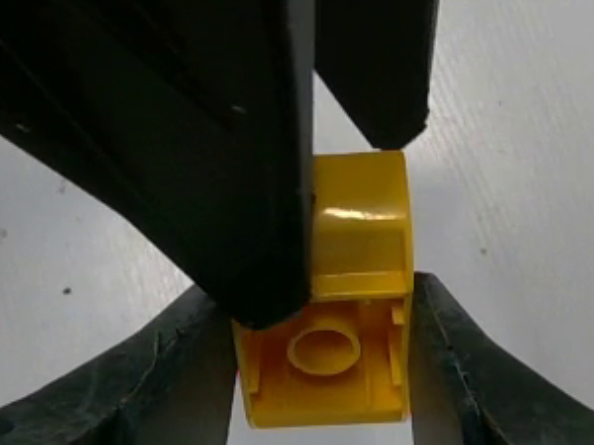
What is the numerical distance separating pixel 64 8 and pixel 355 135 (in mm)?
313

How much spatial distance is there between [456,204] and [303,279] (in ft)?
0.943

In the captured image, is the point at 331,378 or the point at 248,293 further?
the point at 331,378

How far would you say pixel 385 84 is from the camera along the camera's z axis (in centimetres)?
17.3

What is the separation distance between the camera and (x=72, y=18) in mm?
100

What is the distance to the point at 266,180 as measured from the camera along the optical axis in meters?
0.106

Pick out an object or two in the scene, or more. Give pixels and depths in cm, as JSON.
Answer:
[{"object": "yellow lego", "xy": [331, 317], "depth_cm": 13.9}]

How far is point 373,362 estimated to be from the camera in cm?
14.8

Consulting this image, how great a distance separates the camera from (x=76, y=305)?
0.412m

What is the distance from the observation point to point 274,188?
4.18 inches

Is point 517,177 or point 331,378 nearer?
point 331,378

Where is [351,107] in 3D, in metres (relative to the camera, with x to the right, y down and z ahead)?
(0.013, -0.027, 0.179)

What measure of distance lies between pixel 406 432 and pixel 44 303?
0.197 metres

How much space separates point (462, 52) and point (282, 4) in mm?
333

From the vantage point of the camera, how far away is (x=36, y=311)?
41.4 centimetres

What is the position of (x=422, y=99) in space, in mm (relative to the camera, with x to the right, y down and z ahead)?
(28, -28, 172)

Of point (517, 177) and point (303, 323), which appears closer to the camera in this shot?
point (303, 323)

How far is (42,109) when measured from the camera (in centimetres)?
10.9
